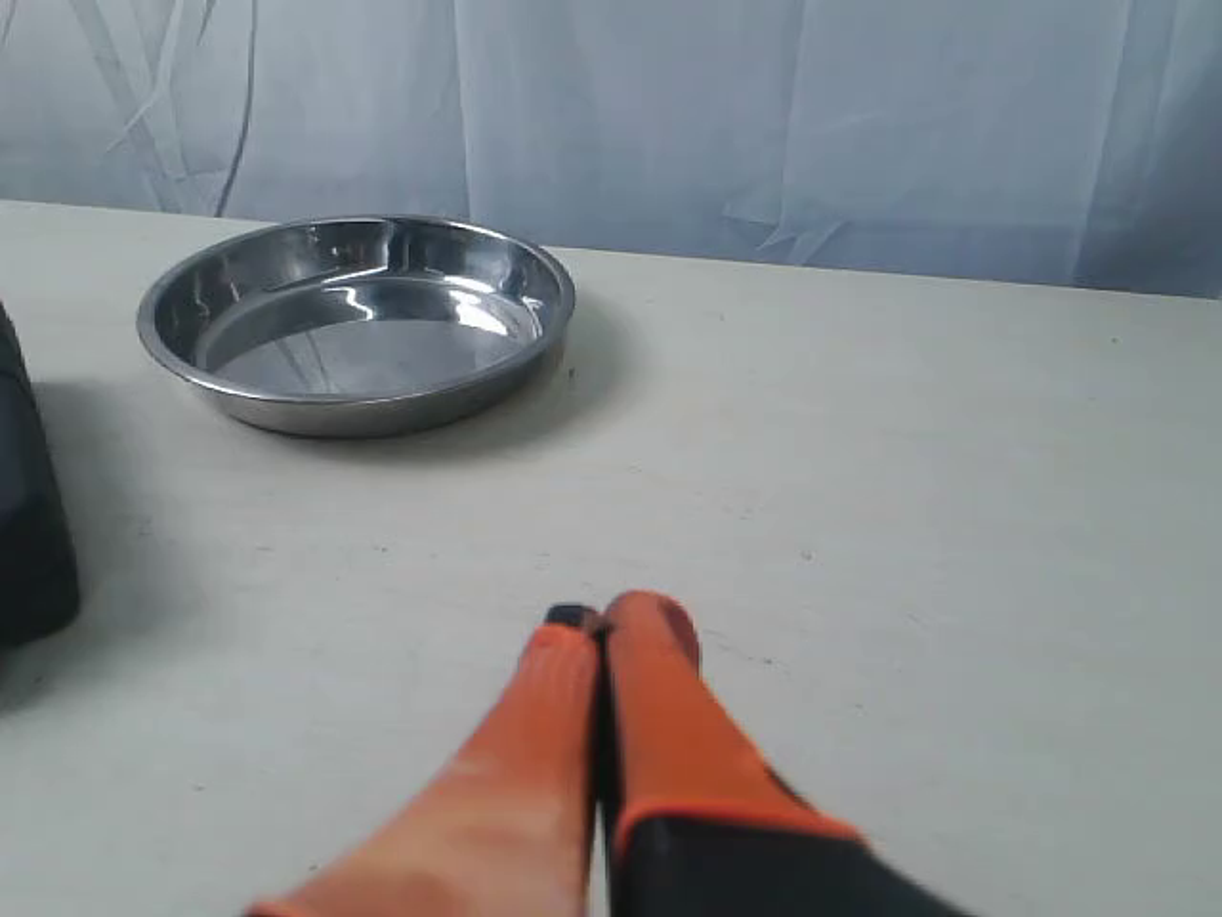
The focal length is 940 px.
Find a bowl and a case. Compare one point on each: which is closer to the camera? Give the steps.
Bowl: at (358, 318), depth ≈ 57.6 cm
Case: at (29, 505), depth ≈ 34.0 cm
Depths: 34.0 < 57.6
Closer: case
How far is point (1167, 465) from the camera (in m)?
0.467
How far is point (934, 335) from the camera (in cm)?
57.5
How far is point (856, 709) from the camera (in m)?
0.334
